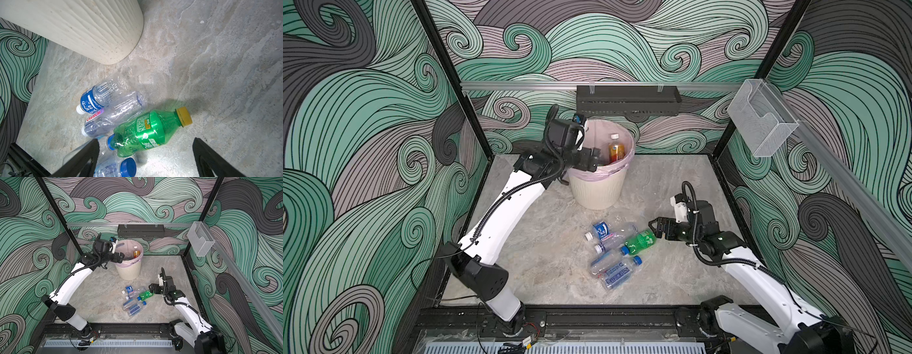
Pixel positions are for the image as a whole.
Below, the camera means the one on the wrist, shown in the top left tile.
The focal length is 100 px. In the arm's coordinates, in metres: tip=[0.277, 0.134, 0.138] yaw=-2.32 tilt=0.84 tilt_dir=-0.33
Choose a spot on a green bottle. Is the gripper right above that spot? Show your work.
Green bottle: at (147, 131)
Spot straight below the gripper: (163, 132)
Error right in the image ≈ -0.028 m
Error up in the image ≈ 0.002 m
Image right, in the arm's axes = (cos(yaw), sin(yaw)) = (cos(-2.32), sin(-2.32)) = (-0.681, -0.732)
Image up, in the arm's axes = (-sin(yaw), cos(yaw)) = (0.732, -0.681)
Move = error right · image right + error up · image up = -0.028 · (-0.681, -0.732) + 0.002 · (0.732, -0.681) = (0.021, 0.019) m
New position = tip + move = (0.277, 0.134) + (0.021, 0.019) = (0.298, 0.153) m
Distance to move = √(0.021² + 0.019²) = 0.028 m
Lined up (within 0.02 m)? 0.028 ≥ 0.02, so no
